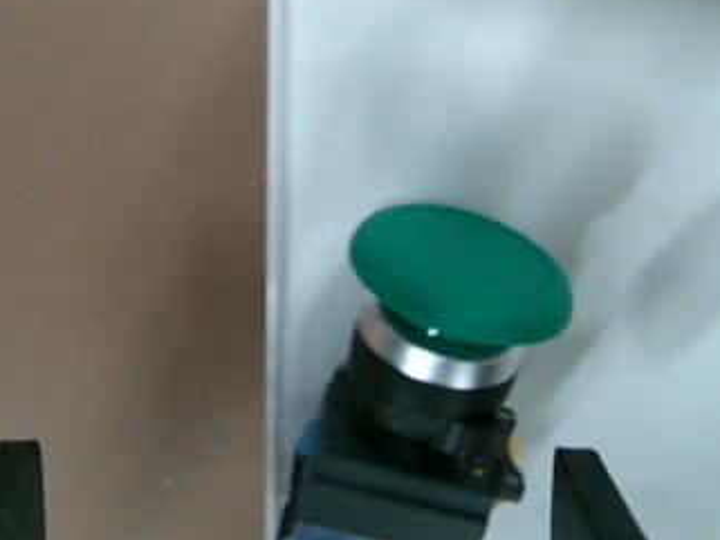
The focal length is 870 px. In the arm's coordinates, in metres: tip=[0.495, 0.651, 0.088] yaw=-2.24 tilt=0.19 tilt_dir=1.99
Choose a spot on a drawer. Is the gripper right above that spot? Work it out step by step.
Drawer: at (716, 106)
Where the gripper would land: (305, 469)
Gap right in the image ≈ 0.072 m
Gap up in the image ≈ 0.068 m
Image right, in the arm's axes = (cos(yaw), sin(yaw)) = (cos(-2.24), sin(-2.24)) = (-0.620, -0.784)
Image up, in the arm's axes = (-sin(yaw), cos(yaw)) = (0.784, -0.620)
Move = gap right × image right + gap up × image up = 0.072 × (-0.620, -0.784) + 0.068 × (0.784, -0.620) = (0.009, -0.099) m
Goal = tip + move = (0.495, 0.651) + (0.009, -0.099) = (0.504, 0.552) m
Length of the move = √(0.009² + (-0.099)²) = 0.099 m
Lined up (within 0.02 m)? 0.099 ≥ 0.02, so no
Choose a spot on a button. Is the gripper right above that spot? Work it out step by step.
Button: at (458, 274)
Where the gripper would land: (305, 469)
Gap right in the image ≈ 0.028 m
Gap up in the image ≈ 0.041 m
Image right, in the arm's axes = (cos(yaw), sin(yaw)) = (cos(-2.24), sin(-2.24)) = (-0.620, -0.784)
Image up, in the arm's axes = (-sin(yaw), cos(yaw)) = (0.784, -0.620)
Move = gap right × image right + gap up × image up = 0.028 × (-0.620, -0.784) + 0.041 × (0.784, -0.620) = (0.015, -0.047) m
Goal = tip + move = (0.495, 0.651) + (0.015, -0.047) = (0.510, 0.604) m
Length of the move = √(0.015² + (-0.047)²) = 0.049 m
Lined up (within 0.02 m)? 0.049 ≥ 0.02, so no
